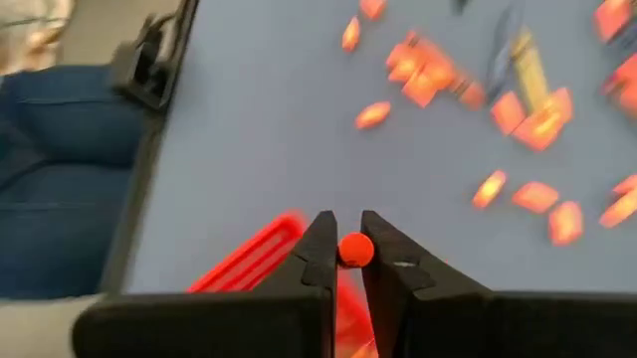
Report fingertip-to-orange crayon range. Use centimetres. 2.8
